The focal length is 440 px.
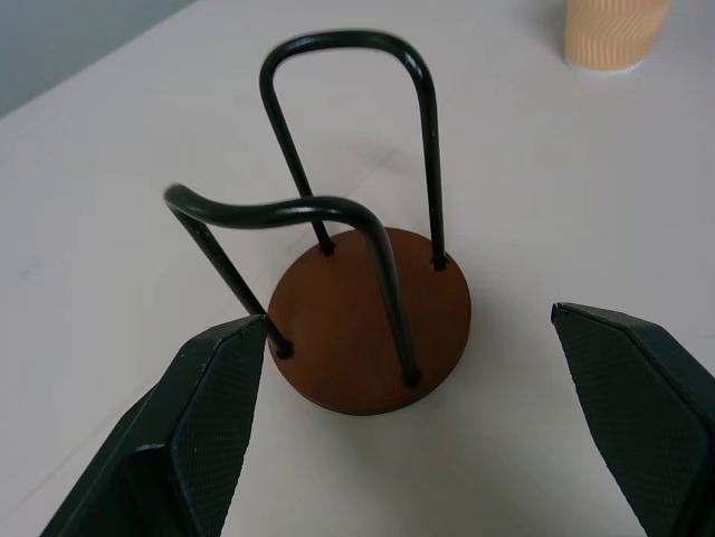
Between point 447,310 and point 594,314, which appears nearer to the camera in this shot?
point 594,314

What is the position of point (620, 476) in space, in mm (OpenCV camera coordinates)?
(47, 37, 78)

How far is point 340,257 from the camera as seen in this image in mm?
226

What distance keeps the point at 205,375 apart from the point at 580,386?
0.076 meters

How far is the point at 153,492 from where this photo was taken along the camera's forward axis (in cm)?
6.0

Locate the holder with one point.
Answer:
(375, 320)

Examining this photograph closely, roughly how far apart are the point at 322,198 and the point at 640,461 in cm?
7.9

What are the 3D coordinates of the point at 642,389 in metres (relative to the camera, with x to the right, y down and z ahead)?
(0.046, 0.019, 0.071)

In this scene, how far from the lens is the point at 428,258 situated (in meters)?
0.213

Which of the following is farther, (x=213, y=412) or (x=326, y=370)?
(x=326, y=370)

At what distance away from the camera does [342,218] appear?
102 millimetres

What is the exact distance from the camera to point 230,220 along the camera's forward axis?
9.9 centimetres

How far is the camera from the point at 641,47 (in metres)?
0.281

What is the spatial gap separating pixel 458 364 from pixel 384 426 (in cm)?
4.3

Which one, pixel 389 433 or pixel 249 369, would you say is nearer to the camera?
pixel 249 369

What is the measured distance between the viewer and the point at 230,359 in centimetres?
8.0

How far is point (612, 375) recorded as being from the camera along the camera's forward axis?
0.262 ft
